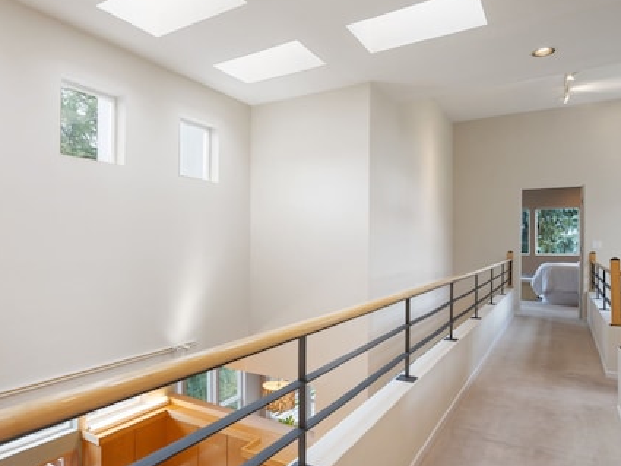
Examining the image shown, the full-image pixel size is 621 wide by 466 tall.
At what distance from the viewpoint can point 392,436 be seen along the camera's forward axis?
6.39 ft

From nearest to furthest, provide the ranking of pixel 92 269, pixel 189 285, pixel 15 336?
pixel 15 336 → pixel 92 269 → pixel 189 285

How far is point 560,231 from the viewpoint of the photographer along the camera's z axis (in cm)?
1010

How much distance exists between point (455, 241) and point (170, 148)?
19.2ft

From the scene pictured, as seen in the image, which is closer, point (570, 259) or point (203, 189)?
point (203, 189)

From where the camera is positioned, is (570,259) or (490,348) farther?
(570,259)

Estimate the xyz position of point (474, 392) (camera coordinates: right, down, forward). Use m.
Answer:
(1.32, 1.30, 3.48)

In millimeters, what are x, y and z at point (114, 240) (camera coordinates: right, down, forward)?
(-1883, 71, 3785)

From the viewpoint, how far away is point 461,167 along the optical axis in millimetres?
8269

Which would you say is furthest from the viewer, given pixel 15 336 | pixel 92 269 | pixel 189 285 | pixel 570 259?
pixel 570 259

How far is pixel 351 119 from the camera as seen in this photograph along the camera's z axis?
4.93m

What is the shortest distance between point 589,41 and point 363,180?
2.33 metres

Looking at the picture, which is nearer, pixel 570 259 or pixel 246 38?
pixel 246 38

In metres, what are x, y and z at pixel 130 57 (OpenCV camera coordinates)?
(-1.78, -1.72, 3.95)

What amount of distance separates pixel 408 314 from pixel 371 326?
99.5 inches

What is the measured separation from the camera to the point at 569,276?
843 cm

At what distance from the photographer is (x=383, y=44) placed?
403 centimetres

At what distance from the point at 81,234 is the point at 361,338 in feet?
10.3

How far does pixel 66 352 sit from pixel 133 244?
1161 millimetres

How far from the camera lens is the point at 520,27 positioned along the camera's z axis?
3.64 meters

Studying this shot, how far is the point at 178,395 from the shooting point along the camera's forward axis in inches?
203

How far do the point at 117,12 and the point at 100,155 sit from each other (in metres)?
1.26

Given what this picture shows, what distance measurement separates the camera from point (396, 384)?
226cm
